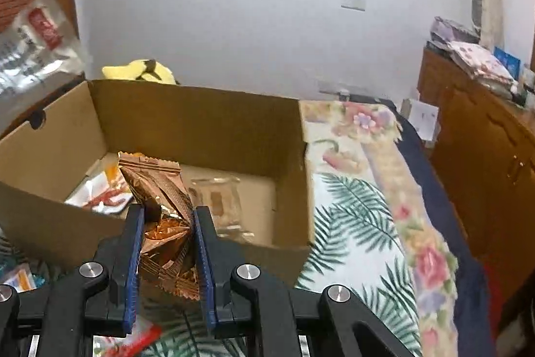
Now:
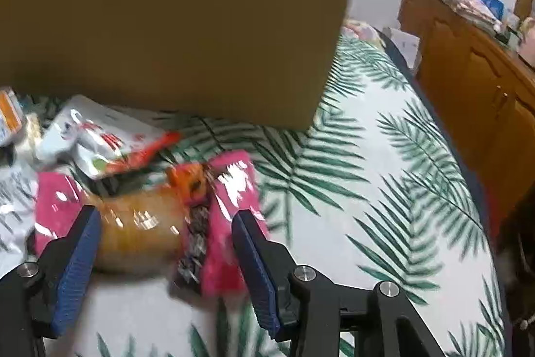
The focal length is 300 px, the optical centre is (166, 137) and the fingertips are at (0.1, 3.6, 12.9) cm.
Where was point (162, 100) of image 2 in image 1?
[152, 289]
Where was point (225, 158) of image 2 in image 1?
out of view
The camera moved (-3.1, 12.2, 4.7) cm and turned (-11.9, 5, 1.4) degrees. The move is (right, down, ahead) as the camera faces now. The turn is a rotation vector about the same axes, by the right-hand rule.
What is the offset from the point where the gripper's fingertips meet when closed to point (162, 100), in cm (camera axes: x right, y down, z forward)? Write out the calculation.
Same point in image 1: (152, 289)
Lens distortion: too large to triangulate
Depth by eye ≈ 22.9 cm
Right of the camera = (x - centre x) × depth / focal length = (162 - 166) × 22.9 / 300 = -0.3 cm
Down from the camera = (y - centre y) × depth / focal length = (100 - 137) × 22.9 / 300 = -2.8 cm
From the fingertips = (right, down, depth) - fingertips = (-0.3, -2.8, 22.9) - (0.1, 3.6, 12.9) = (-0.4, -6.4, 10.0) cm
Between the fingers? no
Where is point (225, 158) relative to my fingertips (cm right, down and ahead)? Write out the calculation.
Same point in image 1: out of view, so can't triangulate
Depth by eye ≈ 15.2 cm
Right of the camera = (x - centre x) × depth / focal length = (225 - 166) × 15.2 / 300 = 3.0 cm
Down from the camera = (y - centre y) × depth / focal length = (158 - 137) × 15.2 / 300 = 1.1 cm
From the fingertips = (right, down, depth) - fingertips = (3.0, 1.1, 15.2) - (0.1, 3.6, 12.9) = (2.9, -2.5, 2.3) cm
Between the fingers? no
